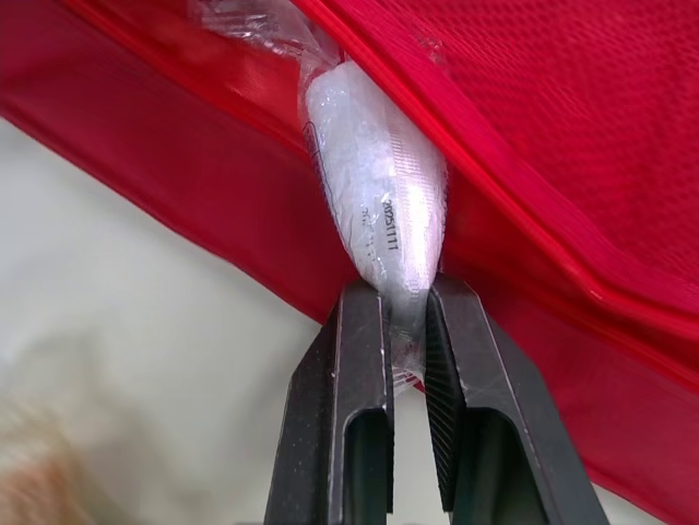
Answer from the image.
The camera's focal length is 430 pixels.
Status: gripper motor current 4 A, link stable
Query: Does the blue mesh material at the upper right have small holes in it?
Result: The mesh material does have small holes, but it is red, not blue.
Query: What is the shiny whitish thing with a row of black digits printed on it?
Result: It is a small sealed plastic packet.
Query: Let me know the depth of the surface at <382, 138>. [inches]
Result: From the viewpoint of this photo, the surface at <382, 138> is 3.2 in away.
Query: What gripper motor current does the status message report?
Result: 4 A
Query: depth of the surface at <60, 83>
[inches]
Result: In this image, the depth of the surface at <60, 83> is roughly 4.2 in.
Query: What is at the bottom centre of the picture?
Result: It is a pair of dark gripper jaws.
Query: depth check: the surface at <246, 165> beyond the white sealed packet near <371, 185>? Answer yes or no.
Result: yes
